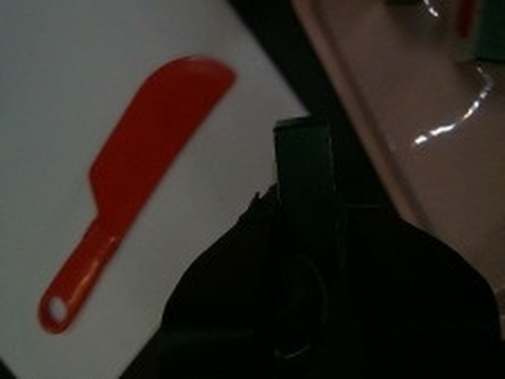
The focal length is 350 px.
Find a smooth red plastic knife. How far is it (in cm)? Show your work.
Pixel: (140, 172)
Edge pixels: (91, 167), (145, 203)
Size in pixels = sqrt((145 - 91)^2 + (203 - 167)^2) = 65 px
Physical size: about 4.0 cm
Distance from the camera = focal length * physical size / size in pixels = 350 * 4.0 / 65 = 21.5 cm
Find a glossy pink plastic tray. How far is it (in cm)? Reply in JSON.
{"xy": [395, 86], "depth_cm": 20.6}
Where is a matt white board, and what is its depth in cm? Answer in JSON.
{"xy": [91, 30], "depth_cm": 21.6}
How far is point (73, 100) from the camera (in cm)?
22.4
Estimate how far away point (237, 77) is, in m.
0.213
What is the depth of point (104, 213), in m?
0.235
